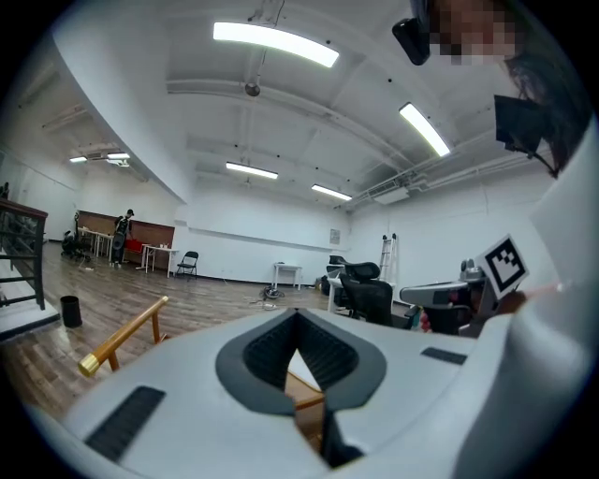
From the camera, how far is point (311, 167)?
3524 millimetres

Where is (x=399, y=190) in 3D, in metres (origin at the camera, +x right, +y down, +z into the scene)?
(2.480, -1.222, 2.956)

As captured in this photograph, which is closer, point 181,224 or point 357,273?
point 357,273

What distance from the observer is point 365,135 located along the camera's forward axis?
2.342 m

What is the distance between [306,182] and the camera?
4.208 metres

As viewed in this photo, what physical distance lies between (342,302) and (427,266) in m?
2.503

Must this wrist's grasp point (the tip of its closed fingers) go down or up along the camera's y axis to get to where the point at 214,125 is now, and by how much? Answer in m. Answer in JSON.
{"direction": "up", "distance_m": 2.465}

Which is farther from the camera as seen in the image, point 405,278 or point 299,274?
point 299,274

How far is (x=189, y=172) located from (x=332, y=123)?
12.208 ft

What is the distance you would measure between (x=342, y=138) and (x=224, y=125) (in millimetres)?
2430

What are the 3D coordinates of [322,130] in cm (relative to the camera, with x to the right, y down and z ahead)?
(44.4, -203.7, 222.9)

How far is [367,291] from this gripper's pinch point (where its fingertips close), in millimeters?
1029

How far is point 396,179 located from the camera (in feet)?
9.509

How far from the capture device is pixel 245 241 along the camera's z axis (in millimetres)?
4249

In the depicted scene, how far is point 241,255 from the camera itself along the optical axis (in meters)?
4.177

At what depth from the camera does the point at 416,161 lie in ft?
8.631

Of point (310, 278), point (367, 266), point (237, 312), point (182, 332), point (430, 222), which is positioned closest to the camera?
point (367, 266)

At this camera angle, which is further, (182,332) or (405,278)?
(405,278)

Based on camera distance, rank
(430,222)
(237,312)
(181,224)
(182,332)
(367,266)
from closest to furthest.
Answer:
(367,266) < (182,332) < (237,312) < (430,222) < (181,224)

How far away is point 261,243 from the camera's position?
441.9cm

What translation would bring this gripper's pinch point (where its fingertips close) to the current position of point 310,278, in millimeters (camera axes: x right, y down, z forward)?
(408, 1318, 4794)

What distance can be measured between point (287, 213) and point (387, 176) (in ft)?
10.632

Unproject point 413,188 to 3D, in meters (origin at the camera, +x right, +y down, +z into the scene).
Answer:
(2.748, -1.233, 2.738)

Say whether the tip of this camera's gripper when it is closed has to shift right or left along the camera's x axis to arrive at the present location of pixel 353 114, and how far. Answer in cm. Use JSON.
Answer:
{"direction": "right", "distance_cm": 99.2}

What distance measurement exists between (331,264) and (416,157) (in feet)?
10.857

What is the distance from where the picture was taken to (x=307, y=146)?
2.767m

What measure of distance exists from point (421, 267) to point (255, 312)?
3.794 m
